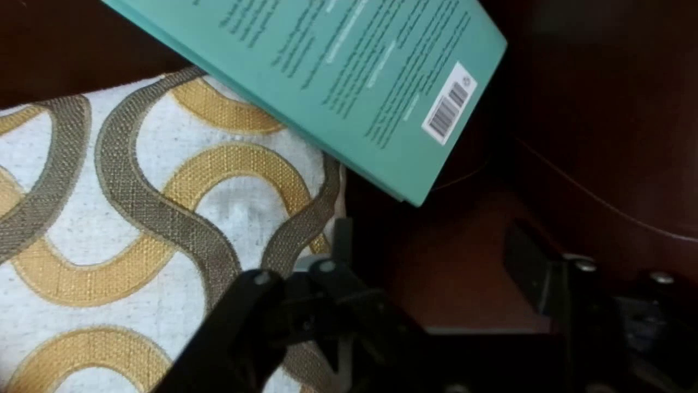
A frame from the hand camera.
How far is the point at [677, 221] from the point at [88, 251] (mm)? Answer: 372 millimetres
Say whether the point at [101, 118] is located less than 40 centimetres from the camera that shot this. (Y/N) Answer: Y
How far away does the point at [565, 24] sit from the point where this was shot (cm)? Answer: 27.7 centimetres
